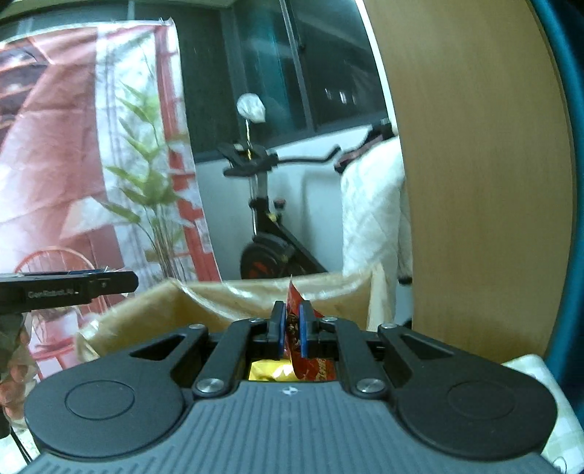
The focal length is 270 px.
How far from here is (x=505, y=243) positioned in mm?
344

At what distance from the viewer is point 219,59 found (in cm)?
159.4

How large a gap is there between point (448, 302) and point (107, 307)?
1.081 m

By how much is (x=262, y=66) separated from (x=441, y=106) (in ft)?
5.334

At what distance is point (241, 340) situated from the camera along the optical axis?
0.079m

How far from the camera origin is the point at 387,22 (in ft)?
1.161

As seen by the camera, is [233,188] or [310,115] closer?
[310,115]

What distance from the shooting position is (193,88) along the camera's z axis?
4.929ft

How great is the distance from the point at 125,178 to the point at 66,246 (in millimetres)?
340

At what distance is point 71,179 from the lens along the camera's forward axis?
724 mm

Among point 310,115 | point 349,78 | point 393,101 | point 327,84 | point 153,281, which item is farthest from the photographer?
point 310,115

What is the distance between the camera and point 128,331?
276mm

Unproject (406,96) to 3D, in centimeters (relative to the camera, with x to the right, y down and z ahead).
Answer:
(20.1, -24.7, 39.3)

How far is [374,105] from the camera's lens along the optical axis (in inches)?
44.68

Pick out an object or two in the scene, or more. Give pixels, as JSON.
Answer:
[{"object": "red foil sachet", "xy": [294, 339]}]

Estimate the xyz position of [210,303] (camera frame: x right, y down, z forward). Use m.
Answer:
(-0.107, 0.086, 0.351)

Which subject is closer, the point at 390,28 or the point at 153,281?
the point at 390,28

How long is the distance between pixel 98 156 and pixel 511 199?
1.177 meters
